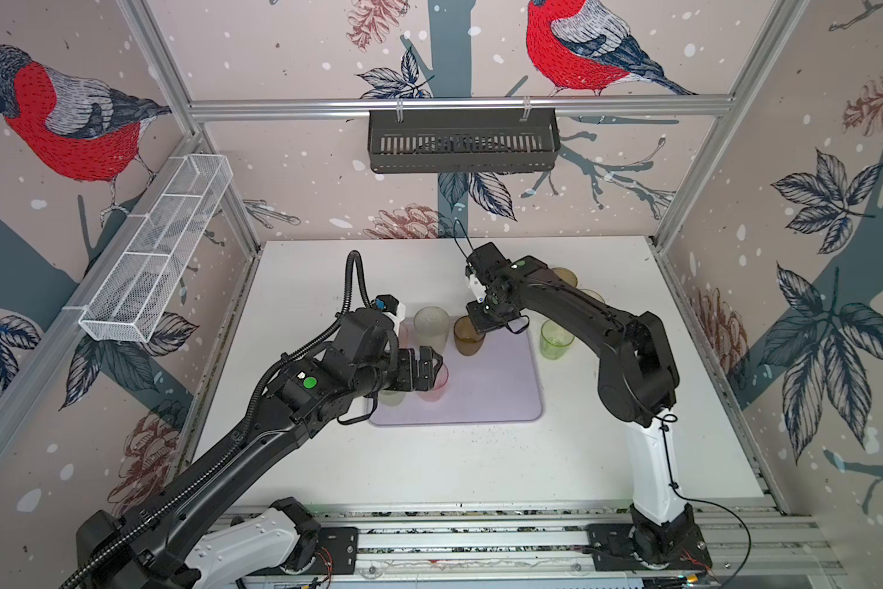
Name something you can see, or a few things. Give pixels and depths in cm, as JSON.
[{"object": "black hanging wire basket", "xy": [398, 144], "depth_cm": 94.7}, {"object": "aluminium frame top rail", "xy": [196, 103], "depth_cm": 93.7}, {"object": "white wire mesh shelf", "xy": [127, 304], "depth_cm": 71.0}]
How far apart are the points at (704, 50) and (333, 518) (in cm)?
118.2
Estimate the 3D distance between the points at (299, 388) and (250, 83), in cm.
72.7
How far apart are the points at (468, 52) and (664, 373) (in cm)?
72.0
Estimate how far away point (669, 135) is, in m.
1.018
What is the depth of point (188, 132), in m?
0.961
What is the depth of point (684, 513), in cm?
64.6
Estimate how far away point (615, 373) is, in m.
0.545
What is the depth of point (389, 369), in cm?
63.1
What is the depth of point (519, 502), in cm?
81.5
